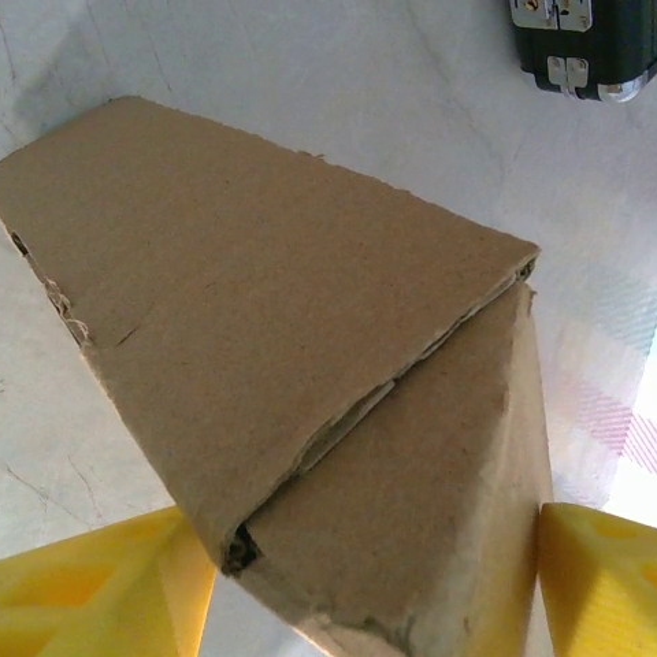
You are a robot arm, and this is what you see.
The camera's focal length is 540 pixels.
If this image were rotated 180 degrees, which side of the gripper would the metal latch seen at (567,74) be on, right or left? left
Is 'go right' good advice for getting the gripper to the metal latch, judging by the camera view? yes
